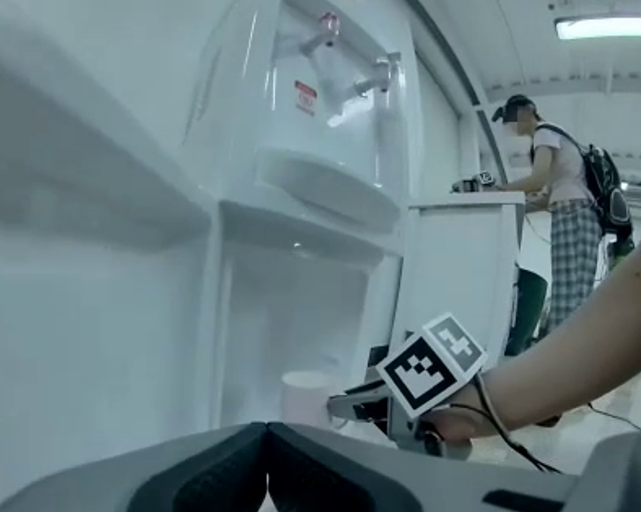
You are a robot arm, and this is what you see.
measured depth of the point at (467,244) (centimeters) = 100.3
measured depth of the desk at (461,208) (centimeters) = 103.8
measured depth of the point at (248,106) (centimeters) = 21.1
